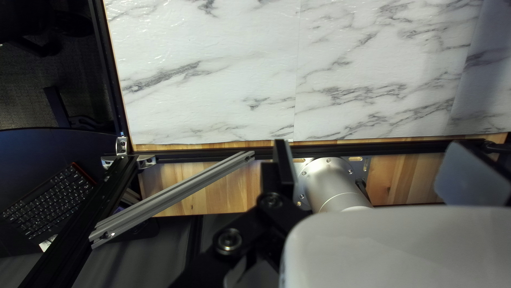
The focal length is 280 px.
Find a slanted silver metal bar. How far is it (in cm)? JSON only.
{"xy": [139, 212], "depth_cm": 38.2}
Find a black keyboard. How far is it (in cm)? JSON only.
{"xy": [40, 213], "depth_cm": 78.3}
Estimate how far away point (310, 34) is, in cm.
46.9
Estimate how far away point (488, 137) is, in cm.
58.7
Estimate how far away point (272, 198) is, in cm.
10.4
